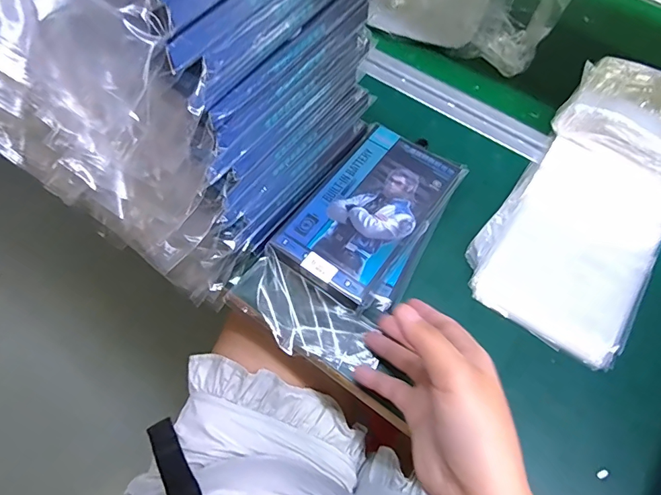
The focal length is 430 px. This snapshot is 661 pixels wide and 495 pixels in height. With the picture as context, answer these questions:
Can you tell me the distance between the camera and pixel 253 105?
0.933 feet

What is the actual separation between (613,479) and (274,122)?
0.365 metres

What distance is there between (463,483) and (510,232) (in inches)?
9.43

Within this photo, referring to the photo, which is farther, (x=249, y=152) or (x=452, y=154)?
(x=452, y=154)

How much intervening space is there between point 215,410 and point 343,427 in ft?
0.432

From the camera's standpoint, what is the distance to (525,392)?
33.6 centimetres

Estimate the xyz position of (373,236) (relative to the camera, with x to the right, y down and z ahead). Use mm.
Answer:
(37, -10, 366)

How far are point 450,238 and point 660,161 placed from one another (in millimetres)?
209

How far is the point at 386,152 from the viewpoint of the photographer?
407 millimetres

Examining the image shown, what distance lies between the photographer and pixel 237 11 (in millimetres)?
227

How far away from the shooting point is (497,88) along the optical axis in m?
0.496

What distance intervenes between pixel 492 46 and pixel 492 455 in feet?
1.489

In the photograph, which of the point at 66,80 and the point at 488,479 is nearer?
the point at 488,479

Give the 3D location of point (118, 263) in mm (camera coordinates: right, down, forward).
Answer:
(-704, 55, 1466)

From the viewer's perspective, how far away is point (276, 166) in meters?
0.343

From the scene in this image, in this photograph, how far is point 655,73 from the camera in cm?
43.0

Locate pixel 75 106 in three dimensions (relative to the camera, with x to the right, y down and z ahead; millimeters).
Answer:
(-149, -83, 263)

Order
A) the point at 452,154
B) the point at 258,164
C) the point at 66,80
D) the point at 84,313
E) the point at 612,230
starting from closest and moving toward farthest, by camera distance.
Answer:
the point at 66,80
the point at 258,164
the point at 612,230
the point at 452,154
the point at 84,313

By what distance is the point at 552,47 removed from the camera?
0.525m

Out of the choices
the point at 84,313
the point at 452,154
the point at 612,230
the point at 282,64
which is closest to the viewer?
the point at 282,64

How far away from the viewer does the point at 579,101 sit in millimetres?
409

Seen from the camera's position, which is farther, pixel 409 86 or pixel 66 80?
pixel 409 86

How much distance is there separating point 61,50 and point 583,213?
0.418 meters
